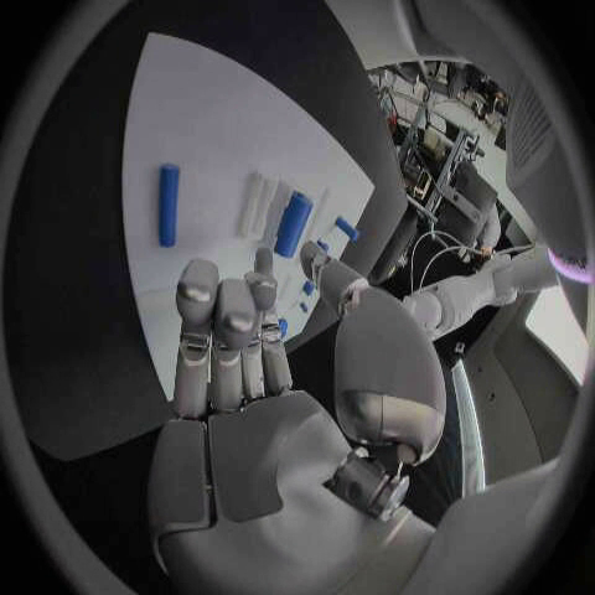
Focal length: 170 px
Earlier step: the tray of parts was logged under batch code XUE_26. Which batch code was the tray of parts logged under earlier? The tray of parts was logged under batch code XUE_26.
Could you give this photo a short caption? A grey robotic hand reaches towards blue and white pieces on a white surface.
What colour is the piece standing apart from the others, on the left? Blue
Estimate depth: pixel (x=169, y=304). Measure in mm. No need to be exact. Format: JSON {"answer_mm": 151}
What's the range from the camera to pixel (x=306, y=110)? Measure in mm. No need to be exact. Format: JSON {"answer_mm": 126}
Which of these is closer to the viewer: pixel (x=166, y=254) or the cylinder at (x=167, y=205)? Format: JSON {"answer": "cylinder at (x=167, y=205)"}
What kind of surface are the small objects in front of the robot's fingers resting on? A flat white surface
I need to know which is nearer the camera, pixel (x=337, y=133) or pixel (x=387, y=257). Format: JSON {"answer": "pixel (x=337, y=133)"}
